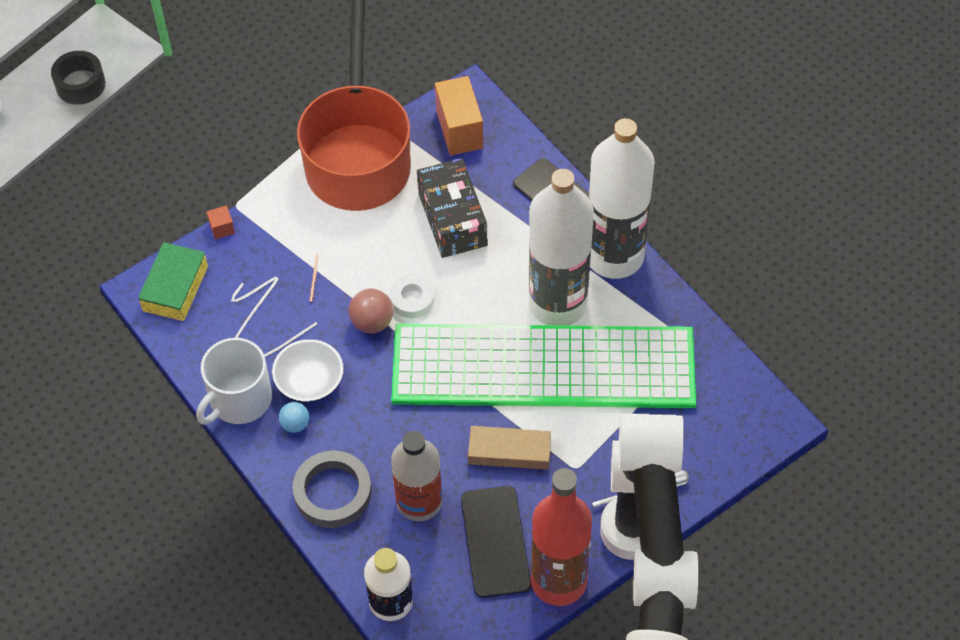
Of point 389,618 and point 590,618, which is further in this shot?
point 590,618

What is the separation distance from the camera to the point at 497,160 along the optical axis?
292.9cm

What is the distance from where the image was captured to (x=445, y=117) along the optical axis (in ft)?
9.469

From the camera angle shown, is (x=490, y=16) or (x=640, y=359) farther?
(x=490, y=16)

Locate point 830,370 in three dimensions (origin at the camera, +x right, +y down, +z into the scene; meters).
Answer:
(0.648, 0.093, 3.489)

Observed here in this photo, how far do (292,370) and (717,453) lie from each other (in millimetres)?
621

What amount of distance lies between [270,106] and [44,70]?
477 mm

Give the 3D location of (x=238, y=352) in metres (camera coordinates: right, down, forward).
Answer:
(-0.345, 0.046, 2.691)

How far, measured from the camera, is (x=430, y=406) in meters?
2.701

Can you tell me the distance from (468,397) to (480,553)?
241 mm

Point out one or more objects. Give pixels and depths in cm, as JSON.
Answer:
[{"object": "ball", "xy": [371, 310], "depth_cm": 271.4}]

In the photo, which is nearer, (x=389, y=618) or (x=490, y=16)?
(x=389, y=618)

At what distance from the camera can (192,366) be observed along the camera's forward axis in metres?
2.742

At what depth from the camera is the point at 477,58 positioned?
12.761 ft

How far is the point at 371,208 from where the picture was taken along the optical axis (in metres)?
2.882

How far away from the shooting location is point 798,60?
3.875m

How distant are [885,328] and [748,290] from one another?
0.868 feet

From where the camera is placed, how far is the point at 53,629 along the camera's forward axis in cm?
324.0
